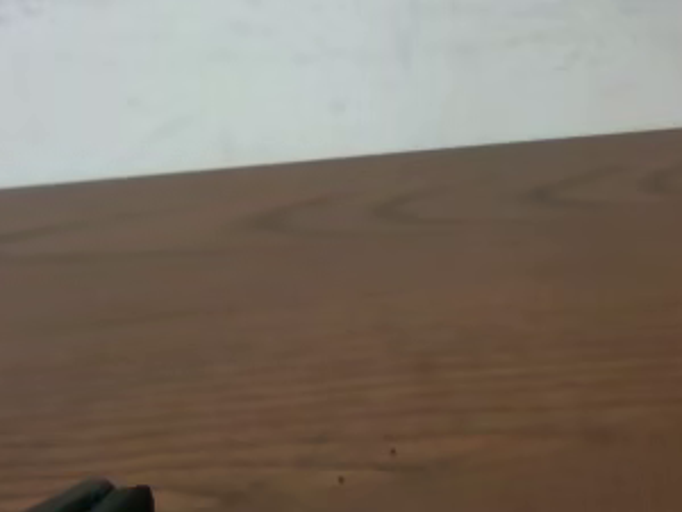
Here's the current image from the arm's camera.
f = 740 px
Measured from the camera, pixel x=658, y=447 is 309 millimeters away.
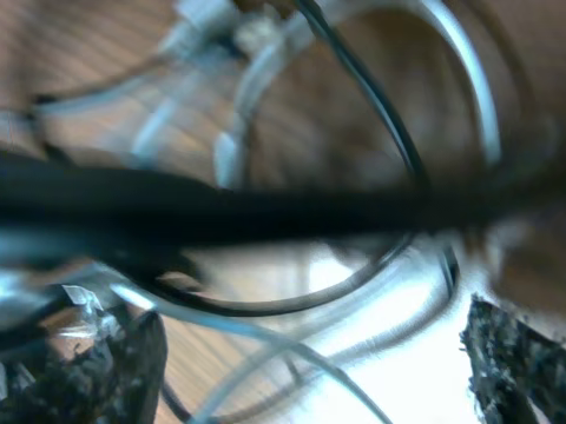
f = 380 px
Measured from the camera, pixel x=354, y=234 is 124 millimeters away.
